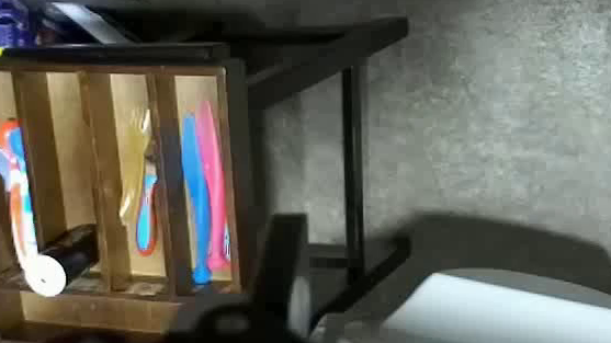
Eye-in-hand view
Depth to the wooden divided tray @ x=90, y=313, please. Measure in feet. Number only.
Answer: 3.0
